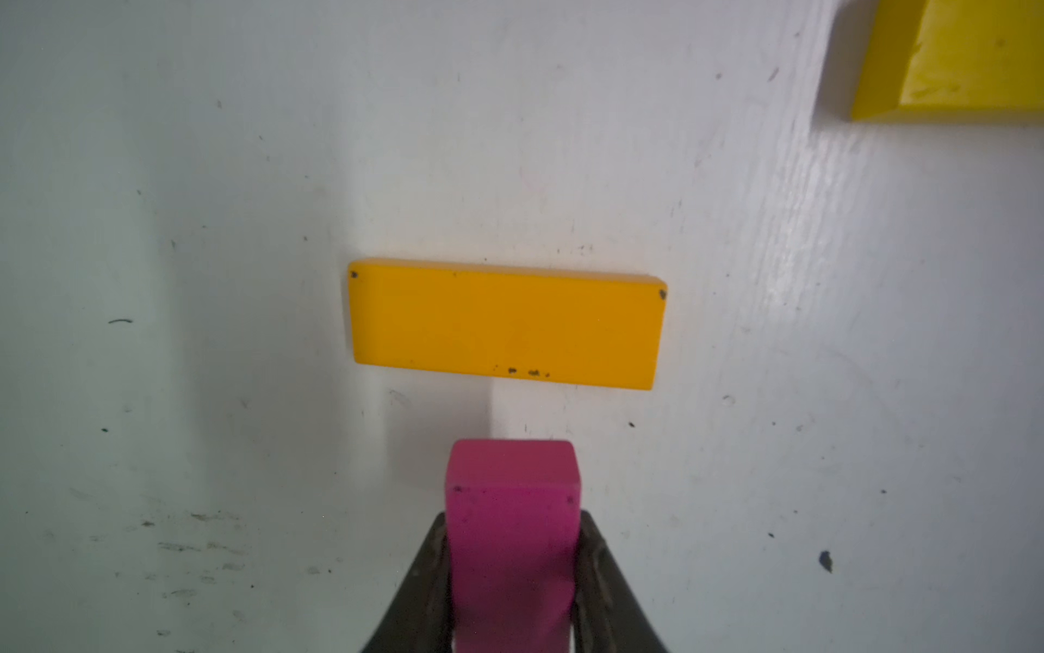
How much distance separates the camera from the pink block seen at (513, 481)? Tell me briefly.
Roughly 0.073m from the viewpoint.

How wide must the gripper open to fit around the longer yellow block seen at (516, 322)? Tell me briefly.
0.030m

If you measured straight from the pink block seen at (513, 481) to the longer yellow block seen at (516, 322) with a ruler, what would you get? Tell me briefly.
Roughly 0.043m in a straight line.

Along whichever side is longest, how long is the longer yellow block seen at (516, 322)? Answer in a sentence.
That's around 0.089m.

